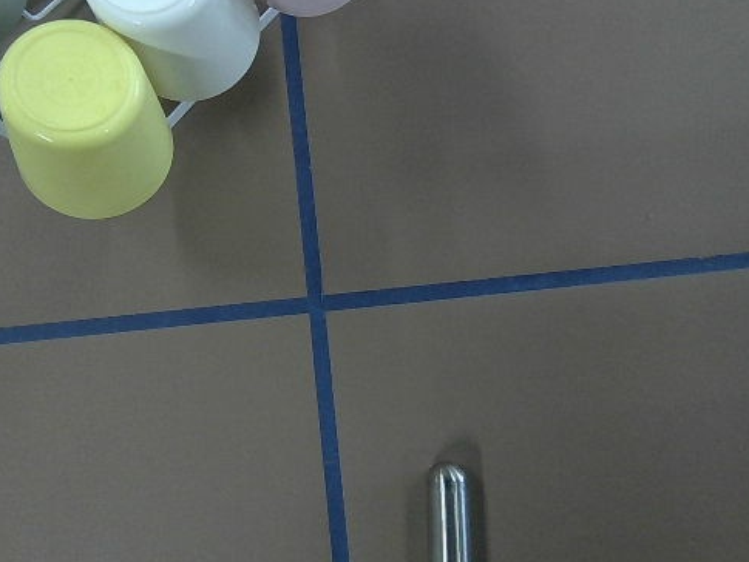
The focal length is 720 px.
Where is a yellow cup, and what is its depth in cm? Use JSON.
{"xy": [84, 116], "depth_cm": 28.8}
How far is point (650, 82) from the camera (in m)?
0.441
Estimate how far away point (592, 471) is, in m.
0.420
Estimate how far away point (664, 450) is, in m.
0.421
